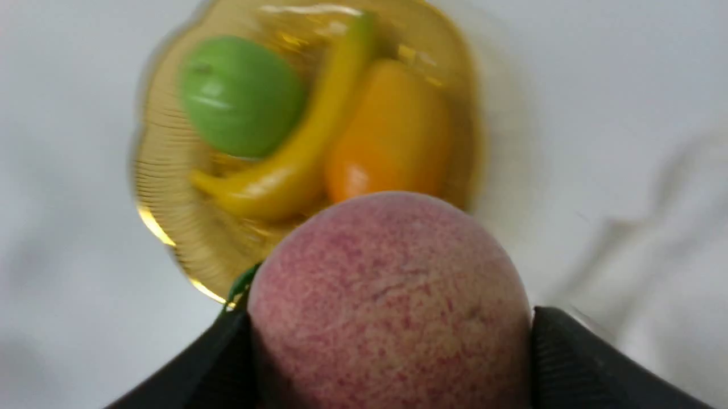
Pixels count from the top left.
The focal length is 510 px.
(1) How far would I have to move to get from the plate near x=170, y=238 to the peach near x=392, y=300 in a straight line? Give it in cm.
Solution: About 30 cm.
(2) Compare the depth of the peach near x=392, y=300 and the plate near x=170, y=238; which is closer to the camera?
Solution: The peach.
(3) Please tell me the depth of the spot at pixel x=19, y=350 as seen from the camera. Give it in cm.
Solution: About 39 cm.
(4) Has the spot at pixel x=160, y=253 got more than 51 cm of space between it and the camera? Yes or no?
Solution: No.
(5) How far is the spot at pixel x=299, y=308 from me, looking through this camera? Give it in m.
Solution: About 0.10 m.
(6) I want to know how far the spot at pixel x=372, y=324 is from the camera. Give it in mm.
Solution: About 95 mm.
